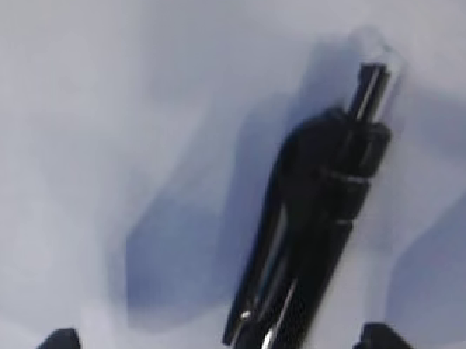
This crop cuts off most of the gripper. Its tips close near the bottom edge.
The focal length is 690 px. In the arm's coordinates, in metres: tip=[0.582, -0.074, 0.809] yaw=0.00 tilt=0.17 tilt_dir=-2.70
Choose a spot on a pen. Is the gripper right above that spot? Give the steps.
Pen: at (330, 157)
Going straight down, the gripper lands at: (216, 321)
Gap right in the image ≈ 0.018 m
Gap up in the image ≈ 0.034 m
Image right, in the arm's axes = (cos(yaw), sin(yaw)) = (cos(0.00), sin(0.00)) = (1.000, 0.000)
Image up, in the arm's axes = (-sin(yaw), cos(yaw)) = (0.000, 1.000)
Move = gap right × image right + gap up × image up = 0.018 × (1.000, 0.000) + 0.034 × (0.000, 1.000) = (0.018, 0.034) m
New position = tip + move = (0.582, -0.074) + (0.018, 0.034) = (0.600, -0.040) m
Length of the move = √(0.018² + 0.034²) = 0.038 m
Lined up (within 0.02 m)? 0.038 ≥ 0.02, so no
